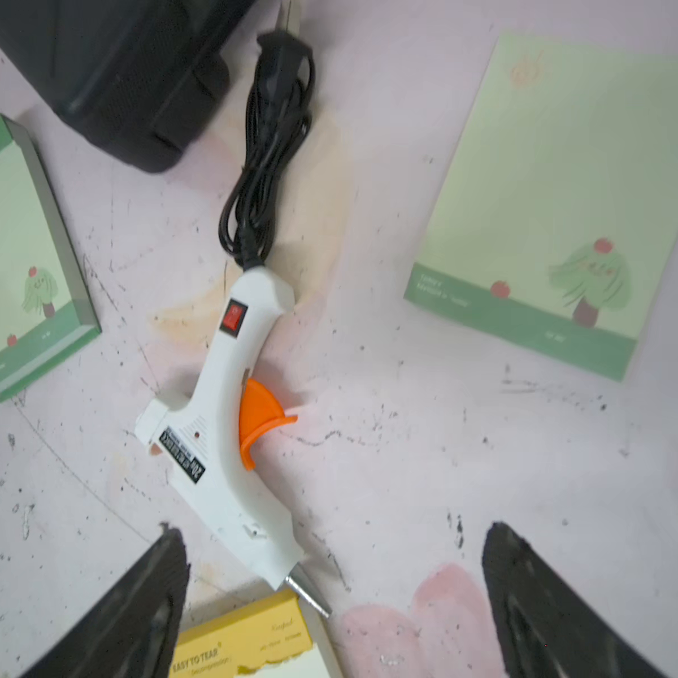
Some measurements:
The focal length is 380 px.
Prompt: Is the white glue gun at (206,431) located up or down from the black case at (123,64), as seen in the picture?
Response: Down.

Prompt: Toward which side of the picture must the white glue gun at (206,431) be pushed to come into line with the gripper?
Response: Right.

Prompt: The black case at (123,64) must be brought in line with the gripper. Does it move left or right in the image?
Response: Right.

